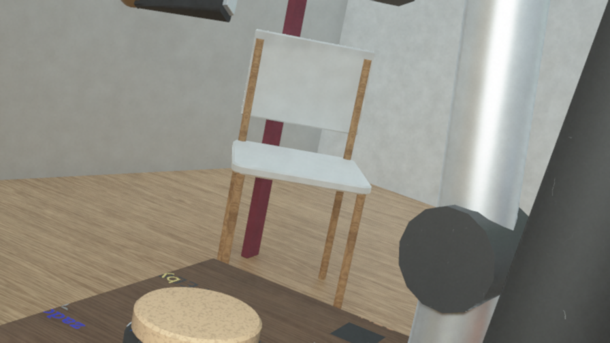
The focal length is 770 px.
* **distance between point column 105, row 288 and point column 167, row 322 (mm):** 2012
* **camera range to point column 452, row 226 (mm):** 629
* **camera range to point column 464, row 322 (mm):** 650
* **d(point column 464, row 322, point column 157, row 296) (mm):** 279
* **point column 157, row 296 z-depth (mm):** 499
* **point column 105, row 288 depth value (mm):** 2385
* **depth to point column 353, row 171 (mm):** 2553
